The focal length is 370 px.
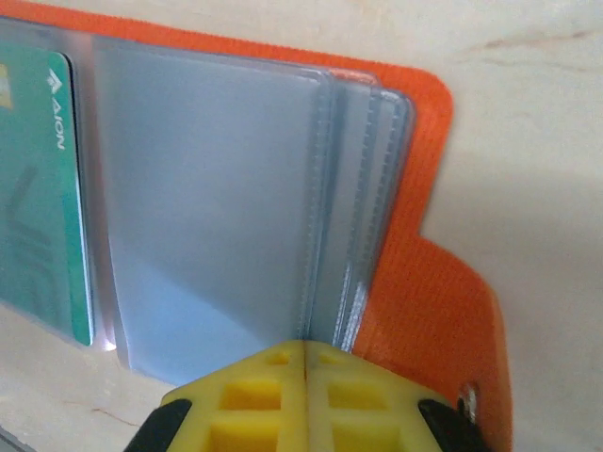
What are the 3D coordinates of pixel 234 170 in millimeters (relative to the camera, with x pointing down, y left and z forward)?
(-12, 14, 78)

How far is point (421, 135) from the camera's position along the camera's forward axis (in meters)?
0.07

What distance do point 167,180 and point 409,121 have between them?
0.05 meters

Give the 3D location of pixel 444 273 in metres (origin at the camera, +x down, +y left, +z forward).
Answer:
(0.009, -0.029, 0.073)

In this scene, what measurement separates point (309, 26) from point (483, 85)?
0.03 m

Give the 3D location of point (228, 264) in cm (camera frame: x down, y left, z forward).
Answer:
(0.9, 1.7, 8.7)

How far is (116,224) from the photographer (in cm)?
9.5

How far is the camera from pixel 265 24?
0.243 feet

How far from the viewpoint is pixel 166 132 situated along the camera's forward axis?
0.08 meters

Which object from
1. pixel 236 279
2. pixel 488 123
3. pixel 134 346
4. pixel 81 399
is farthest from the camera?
pixel 81 399

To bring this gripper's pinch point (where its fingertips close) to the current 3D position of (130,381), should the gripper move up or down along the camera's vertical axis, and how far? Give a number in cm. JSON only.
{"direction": "down", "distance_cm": 2.6}

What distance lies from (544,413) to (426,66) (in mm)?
74

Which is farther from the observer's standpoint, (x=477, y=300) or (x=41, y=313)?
(x=41, y=313)

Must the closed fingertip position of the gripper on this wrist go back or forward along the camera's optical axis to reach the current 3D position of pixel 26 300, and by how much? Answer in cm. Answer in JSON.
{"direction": "forward", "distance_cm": 3.1}

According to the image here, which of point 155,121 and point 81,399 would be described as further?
point 81,399

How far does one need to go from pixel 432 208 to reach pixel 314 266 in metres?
0.03

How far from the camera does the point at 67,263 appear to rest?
106 millimetres

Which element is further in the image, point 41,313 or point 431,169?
point 41,313

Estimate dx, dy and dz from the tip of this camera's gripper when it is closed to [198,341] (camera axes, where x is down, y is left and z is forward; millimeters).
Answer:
(-2, 29, 7)

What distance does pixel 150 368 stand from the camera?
0.377ft

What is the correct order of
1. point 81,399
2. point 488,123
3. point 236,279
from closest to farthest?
point 488,123 < point 236,279 < point 81,399

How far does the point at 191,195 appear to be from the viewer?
0.274ft

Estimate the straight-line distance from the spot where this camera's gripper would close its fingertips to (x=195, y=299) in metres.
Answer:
0.03

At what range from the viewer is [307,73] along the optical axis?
6.8cm

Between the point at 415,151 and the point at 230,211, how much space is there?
41 millimetres

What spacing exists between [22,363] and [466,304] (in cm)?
20.1

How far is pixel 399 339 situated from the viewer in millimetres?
81
